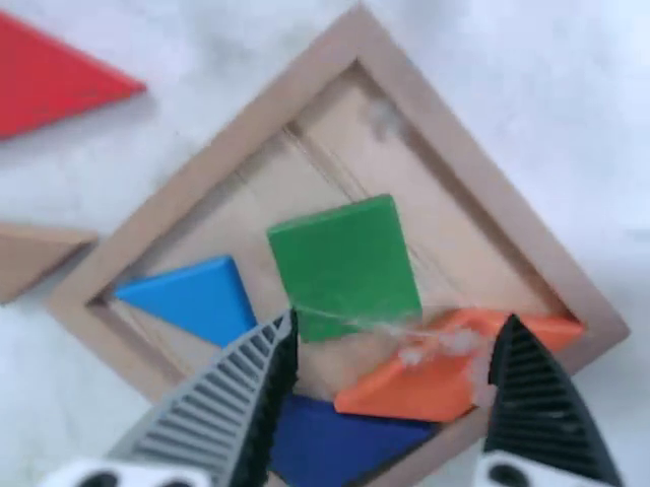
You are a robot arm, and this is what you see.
camera range to the square wooden tray seen at x=447, y=153: 5.0 inches
the green square seen at x=345, y=263 grasp width: 1.5 inches
the light blue triangle seen at x=193, y=299 depth from viewpoint: 5.4 inches
the green square seen at x=345, y=263 distance from lens: 5.2 inches
